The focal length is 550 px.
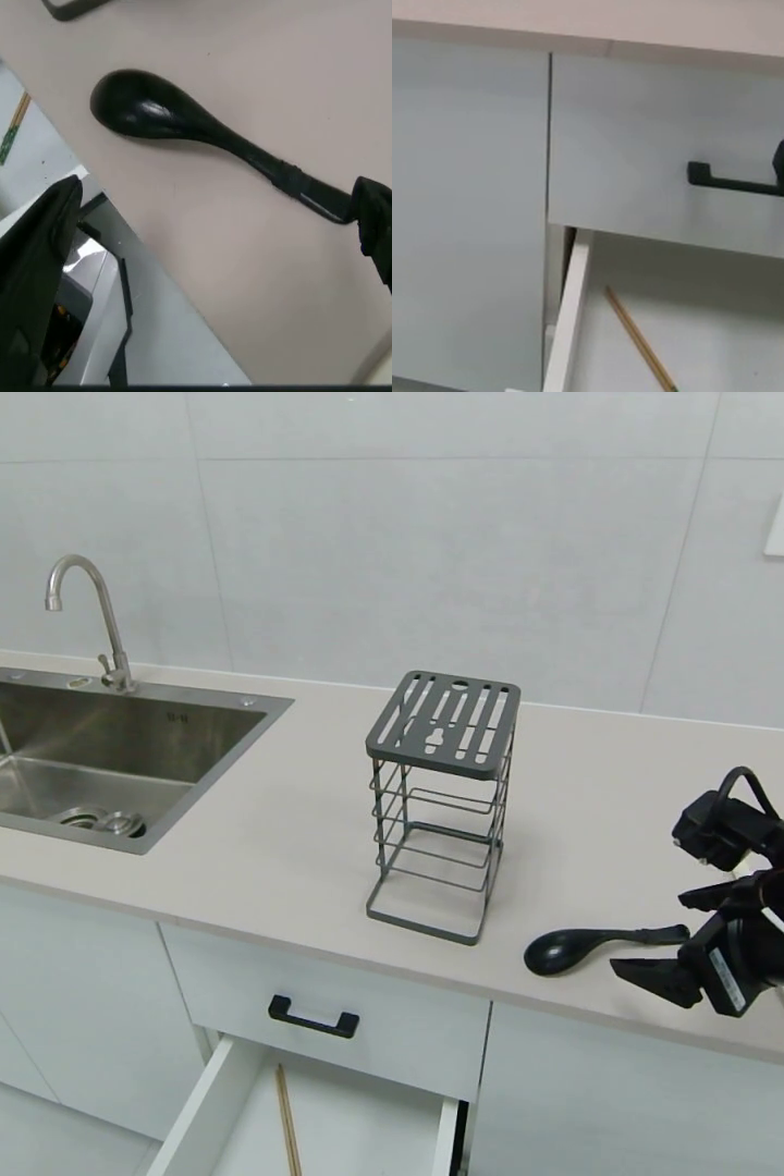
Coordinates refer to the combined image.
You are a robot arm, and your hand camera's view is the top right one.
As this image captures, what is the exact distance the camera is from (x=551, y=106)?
508 millimetres

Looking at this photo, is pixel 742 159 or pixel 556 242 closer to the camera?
pixel 742 159

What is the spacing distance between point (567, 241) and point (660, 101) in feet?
0.744

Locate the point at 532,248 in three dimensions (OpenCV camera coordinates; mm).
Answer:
(-66, 60, 633)

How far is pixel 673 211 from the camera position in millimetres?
572

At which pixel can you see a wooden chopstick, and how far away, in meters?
(646, 359), 0.689 meters

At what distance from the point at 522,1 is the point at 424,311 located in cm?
45.6

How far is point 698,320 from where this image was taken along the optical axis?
73.6 centimetres

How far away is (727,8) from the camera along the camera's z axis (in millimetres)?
495

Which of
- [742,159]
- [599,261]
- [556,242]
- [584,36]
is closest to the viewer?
[584,36]

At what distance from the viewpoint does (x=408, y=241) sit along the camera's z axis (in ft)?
2.141

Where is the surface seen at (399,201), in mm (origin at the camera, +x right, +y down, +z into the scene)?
(-217, 6, 610)

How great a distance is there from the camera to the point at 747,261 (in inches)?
31.82

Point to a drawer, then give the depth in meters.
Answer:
(577, 298), 0.584 meters

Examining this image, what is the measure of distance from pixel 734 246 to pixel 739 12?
0.779ft

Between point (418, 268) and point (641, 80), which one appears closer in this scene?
point (641, 80)

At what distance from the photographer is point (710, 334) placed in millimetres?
724

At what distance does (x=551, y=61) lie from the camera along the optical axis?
47.6 cm

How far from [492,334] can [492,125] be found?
35.0 centimetres
